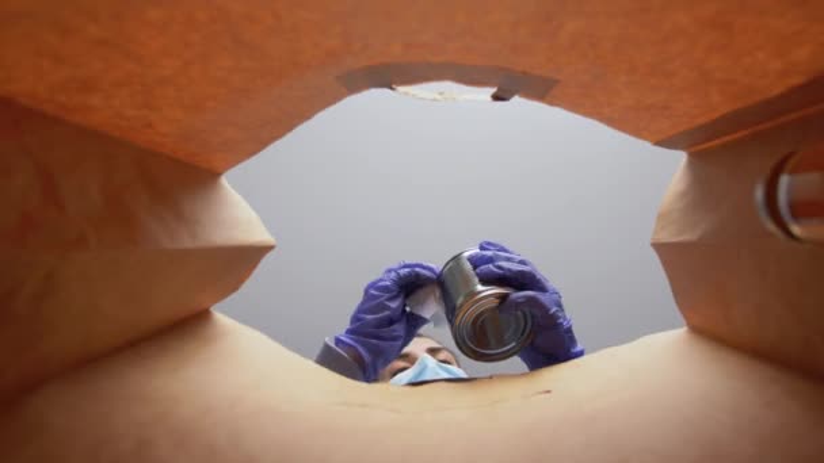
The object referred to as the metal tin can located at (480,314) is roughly 4.6 inches long.
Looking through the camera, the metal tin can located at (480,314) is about 25.1 inches away.
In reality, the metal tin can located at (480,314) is 2.9 inches wide.
